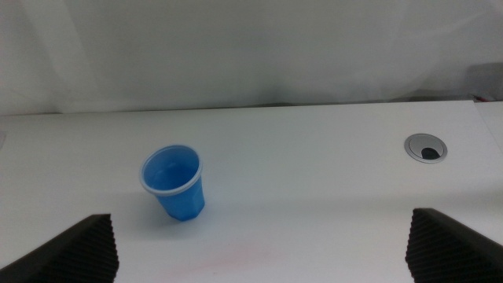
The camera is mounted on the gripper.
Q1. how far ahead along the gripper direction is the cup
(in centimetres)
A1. 30.4 centimetres.

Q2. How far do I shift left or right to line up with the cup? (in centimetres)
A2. Left by 10.5 centimetres.

